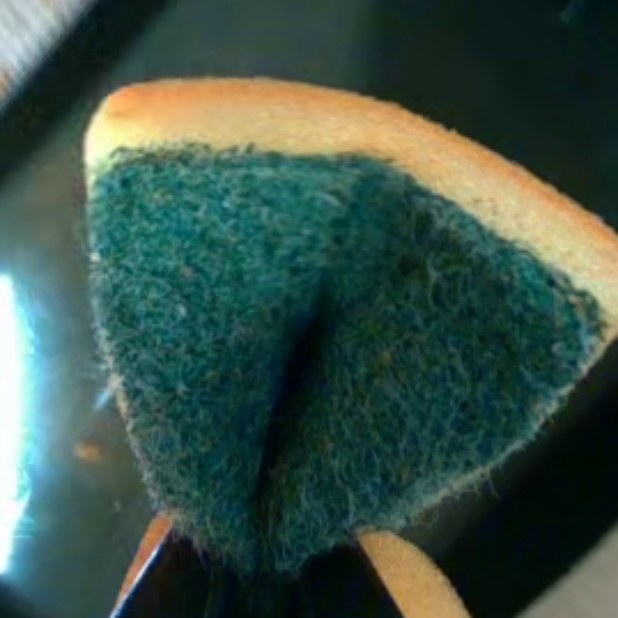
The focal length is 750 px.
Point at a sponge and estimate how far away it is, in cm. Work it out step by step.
Location: (364, 297)
Edges: (355, 96), (373, 530)
Span in the image = sqrt((373 - 355)^2 + (530 - 96)^2) = 434 px
Real span ≈ 4.3 cm
Distance = focal length * real span / span in the image = 750 * 4.3 / 434 = 7.4 cm
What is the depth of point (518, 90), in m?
0.213
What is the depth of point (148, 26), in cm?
20.6
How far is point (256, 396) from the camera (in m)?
0.075
